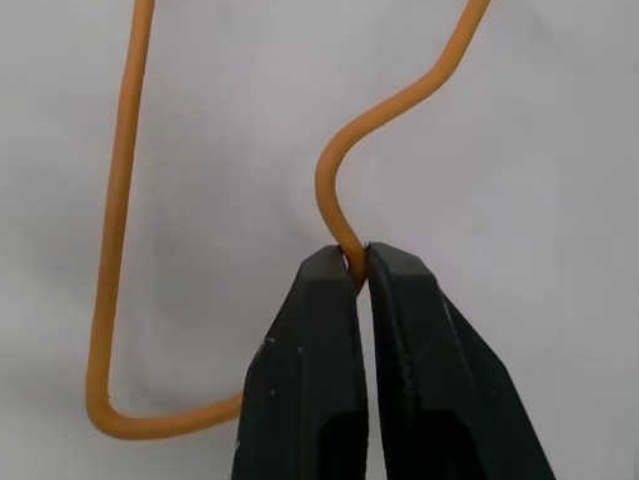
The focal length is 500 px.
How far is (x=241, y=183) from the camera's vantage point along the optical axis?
0.439ft

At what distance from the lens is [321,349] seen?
67 millimetres

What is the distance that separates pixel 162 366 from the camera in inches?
4.42

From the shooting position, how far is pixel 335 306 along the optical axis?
0.241 feet

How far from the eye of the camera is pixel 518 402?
0.06 meters

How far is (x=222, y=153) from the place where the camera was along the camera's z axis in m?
0.13

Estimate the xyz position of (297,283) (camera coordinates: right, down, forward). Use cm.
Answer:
(-0.4, 0.7, 7.8)

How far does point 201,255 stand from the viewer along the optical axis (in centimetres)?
12.5

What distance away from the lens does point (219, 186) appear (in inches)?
5.13

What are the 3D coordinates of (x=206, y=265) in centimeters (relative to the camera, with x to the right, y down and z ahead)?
(-2.9, 0.6, 12.5)

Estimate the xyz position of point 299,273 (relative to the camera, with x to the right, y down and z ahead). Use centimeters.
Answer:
(-0.3, 0.5, 8.2)

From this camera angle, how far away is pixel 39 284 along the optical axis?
4.36 inches
